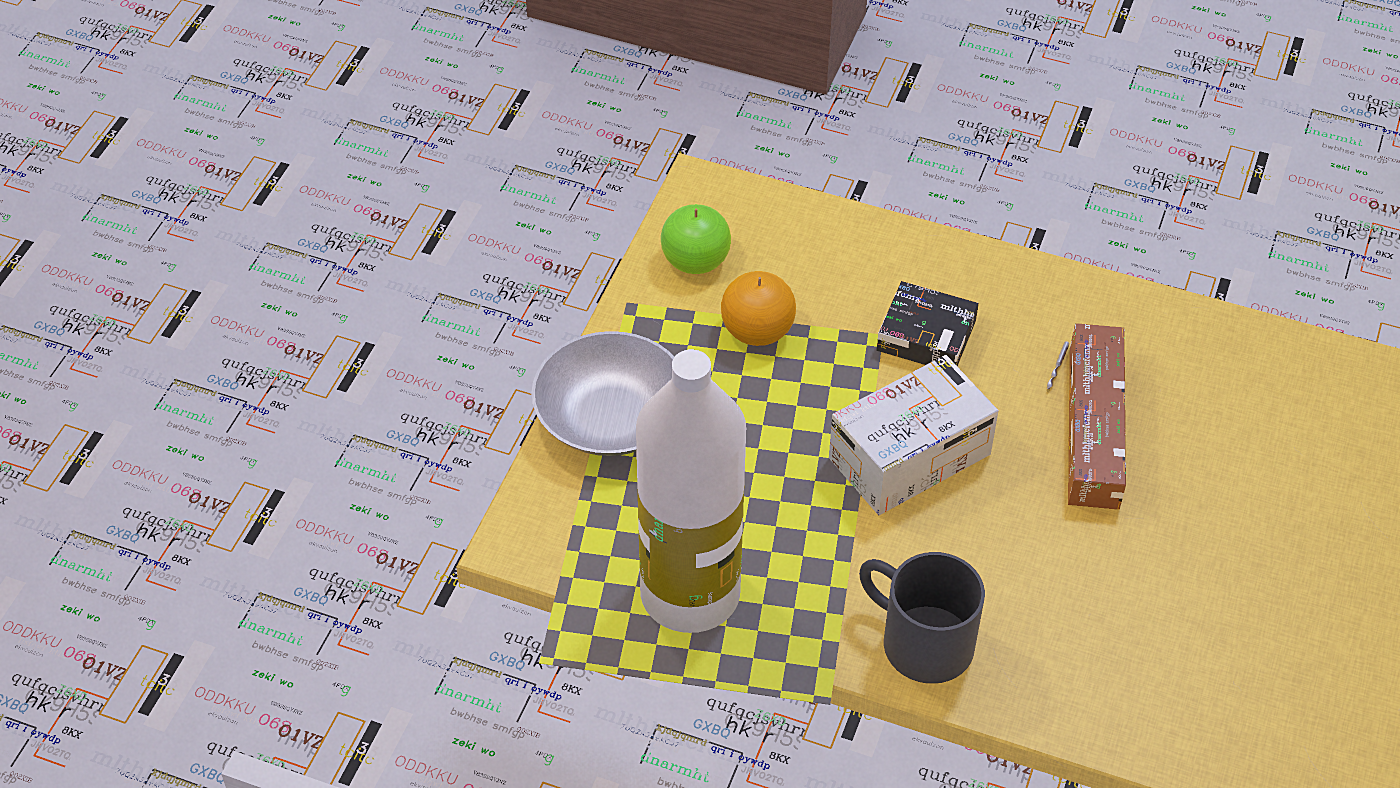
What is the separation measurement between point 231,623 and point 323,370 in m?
0.44

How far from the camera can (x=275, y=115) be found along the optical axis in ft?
11.60

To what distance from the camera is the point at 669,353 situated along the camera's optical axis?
6.831 feet

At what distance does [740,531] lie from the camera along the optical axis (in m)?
1.86

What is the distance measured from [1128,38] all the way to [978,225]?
505mm

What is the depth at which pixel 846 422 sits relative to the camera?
1993 mm

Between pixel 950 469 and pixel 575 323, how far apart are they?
1.31 m

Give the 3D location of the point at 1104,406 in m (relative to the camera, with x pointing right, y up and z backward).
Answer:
(0.371, -0.011, -2.044)

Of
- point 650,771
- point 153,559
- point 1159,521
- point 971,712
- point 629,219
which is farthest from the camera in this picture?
point 629,219

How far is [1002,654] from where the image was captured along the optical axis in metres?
1.92

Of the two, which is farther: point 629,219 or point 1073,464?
point 629,219

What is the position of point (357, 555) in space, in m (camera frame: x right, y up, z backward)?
(-0.461, -0.218, -3.005)

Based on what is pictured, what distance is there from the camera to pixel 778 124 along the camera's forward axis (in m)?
3.53

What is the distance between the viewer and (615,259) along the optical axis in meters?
3.35

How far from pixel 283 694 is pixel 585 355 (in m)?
0.98

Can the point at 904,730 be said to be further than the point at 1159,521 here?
Yes

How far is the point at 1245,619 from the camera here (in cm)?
194.4
